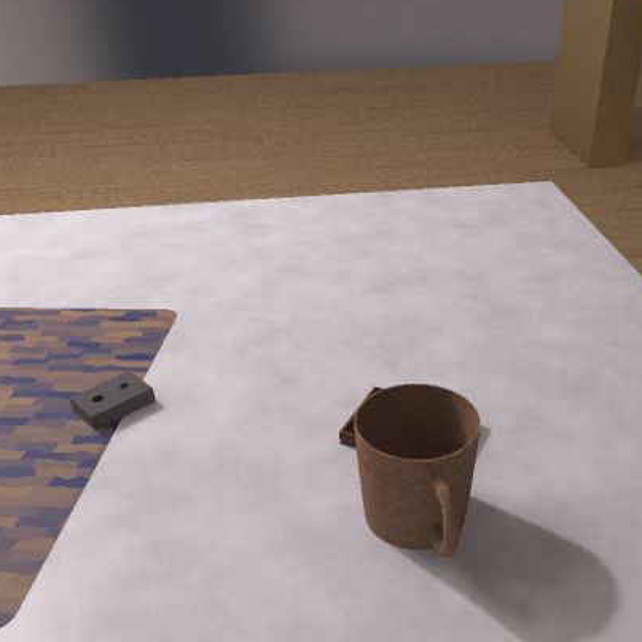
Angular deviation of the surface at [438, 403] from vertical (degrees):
2
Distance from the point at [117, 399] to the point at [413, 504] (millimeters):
315
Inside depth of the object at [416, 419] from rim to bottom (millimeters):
87
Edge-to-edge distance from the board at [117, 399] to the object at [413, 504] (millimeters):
238
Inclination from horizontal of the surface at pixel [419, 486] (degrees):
87
